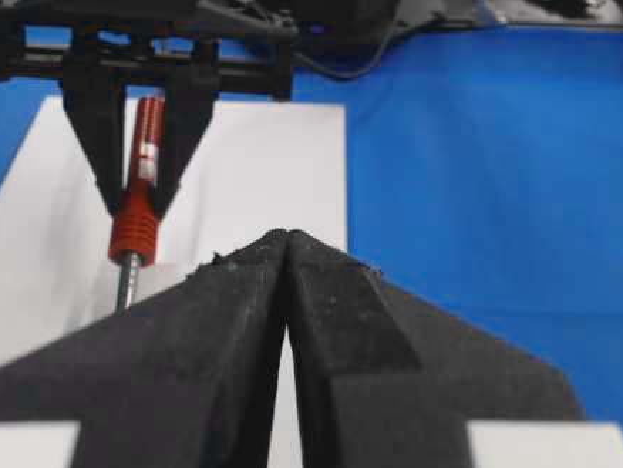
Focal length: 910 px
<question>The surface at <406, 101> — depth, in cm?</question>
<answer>Approx. 65.4 cm</answer>
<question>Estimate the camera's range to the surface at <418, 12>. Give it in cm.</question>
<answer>Approx. 74.3 cm</answer>
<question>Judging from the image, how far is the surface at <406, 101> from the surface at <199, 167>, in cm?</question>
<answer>Approx. 17.0 cm</answer>
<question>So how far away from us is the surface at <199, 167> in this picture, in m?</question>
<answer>Approx. 0.572 m</answer>
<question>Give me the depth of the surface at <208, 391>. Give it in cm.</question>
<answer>Approx. 6.0 cm</answer>
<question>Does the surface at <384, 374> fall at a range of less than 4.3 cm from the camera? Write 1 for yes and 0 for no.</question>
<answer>0</answer>
